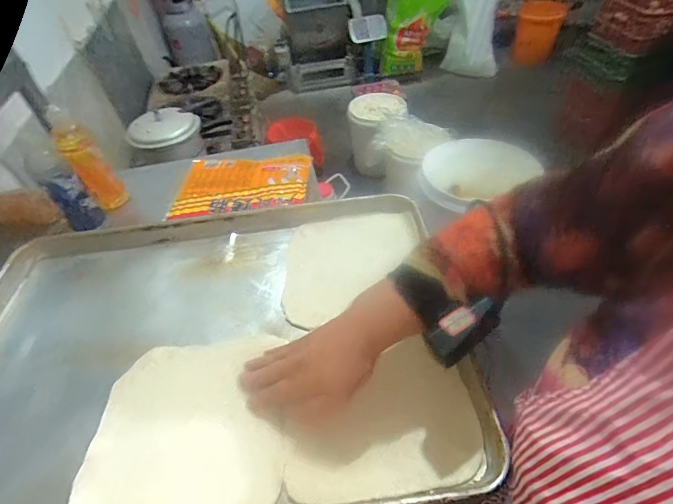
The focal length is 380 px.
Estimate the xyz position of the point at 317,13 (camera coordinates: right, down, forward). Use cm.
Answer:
(-12.3, -155.0, 246.6)

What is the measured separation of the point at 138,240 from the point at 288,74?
2.407 meters

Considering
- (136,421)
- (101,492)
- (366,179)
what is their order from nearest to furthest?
(101,492) → (136,421) → (366,179)

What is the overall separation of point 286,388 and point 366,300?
11.9cm

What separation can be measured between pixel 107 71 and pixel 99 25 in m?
0.203

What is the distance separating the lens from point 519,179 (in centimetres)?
106.1

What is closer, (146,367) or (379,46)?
(146,367)

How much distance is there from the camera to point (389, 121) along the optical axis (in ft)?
5.333

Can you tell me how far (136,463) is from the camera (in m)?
0.374

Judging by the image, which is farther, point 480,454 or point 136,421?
point 136,421

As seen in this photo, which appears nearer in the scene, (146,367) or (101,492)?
(101,492)

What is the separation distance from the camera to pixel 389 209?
577 mm

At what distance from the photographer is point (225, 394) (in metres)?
0.435

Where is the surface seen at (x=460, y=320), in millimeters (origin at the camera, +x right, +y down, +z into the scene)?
(108, 60, 332)

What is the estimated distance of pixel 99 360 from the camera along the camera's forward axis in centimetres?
45.6

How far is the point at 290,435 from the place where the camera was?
1.241 feet

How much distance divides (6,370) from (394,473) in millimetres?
463

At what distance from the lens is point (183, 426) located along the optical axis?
1.335ft

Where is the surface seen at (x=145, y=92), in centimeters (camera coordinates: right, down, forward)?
(-101.9, -85.4, 203.5)

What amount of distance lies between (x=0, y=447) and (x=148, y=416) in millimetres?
146

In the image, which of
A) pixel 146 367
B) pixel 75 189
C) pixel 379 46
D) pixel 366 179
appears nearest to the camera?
pixel 146 367

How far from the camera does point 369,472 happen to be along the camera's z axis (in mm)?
355

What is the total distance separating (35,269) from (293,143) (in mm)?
605
